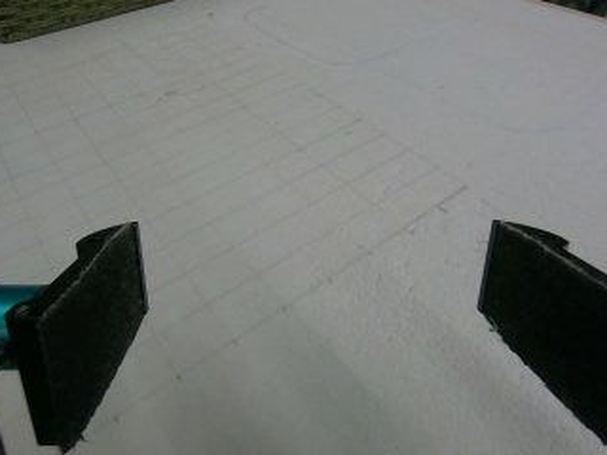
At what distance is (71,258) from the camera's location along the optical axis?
7.04 inches

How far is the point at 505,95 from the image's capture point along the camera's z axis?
281 millimetres

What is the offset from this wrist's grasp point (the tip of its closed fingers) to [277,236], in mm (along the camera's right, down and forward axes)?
(-11, -2, 80)

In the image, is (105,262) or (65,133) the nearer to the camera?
(105,262)

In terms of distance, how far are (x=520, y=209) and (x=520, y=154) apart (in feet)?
0.151

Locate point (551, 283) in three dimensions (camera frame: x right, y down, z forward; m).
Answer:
(0.046, 0.010, 0.081)

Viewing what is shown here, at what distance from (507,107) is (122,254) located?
0.263 metres

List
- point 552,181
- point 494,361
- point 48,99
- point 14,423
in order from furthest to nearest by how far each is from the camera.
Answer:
point 48,99
point 552,181
point 494,361
point 14,423

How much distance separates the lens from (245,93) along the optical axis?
279 millimetres

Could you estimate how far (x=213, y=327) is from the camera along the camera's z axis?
0.159m

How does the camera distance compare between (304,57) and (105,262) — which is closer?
(105,262)

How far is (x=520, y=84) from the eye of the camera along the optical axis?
0.292 metres

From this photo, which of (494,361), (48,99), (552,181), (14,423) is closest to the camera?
(14,423)

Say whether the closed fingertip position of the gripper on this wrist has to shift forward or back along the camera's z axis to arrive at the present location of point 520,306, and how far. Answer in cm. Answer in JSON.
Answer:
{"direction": "back", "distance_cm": 2.4}

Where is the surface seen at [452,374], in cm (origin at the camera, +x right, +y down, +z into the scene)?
(5.2, 5.2, 15.0)

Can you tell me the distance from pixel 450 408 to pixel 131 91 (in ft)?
0.880

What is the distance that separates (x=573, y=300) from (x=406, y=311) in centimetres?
9.3

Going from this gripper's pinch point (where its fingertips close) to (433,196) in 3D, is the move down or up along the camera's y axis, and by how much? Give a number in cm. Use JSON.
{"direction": "up", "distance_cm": 2.2}

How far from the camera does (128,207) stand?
7.97 inches

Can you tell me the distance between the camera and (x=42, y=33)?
344 millimetres

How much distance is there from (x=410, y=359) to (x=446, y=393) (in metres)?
0.016

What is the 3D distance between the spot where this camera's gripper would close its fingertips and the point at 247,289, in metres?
0.066

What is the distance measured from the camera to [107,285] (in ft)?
0.258

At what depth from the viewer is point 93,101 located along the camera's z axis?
0.890 ft

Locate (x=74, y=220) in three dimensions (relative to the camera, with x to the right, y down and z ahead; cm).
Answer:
(-11.3, -0.3, 19.5)

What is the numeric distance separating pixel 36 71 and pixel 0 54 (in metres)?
0.055

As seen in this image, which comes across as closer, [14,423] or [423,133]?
[14,423]
